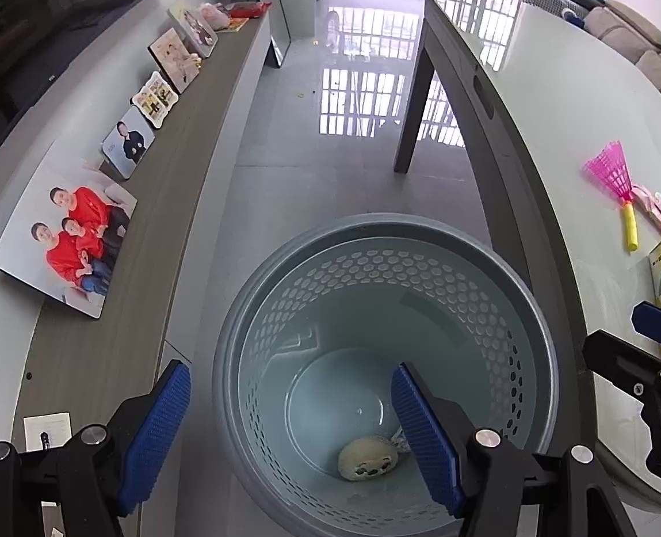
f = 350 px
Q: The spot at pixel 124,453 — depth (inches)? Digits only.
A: 2.4
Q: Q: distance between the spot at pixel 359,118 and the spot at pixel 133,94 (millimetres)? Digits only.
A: 959
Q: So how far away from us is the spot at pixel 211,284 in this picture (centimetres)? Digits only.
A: 102.8
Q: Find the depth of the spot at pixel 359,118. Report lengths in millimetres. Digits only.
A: 1465
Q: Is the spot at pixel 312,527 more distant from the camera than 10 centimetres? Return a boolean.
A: True
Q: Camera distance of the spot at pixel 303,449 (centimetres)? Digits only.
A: 42.0
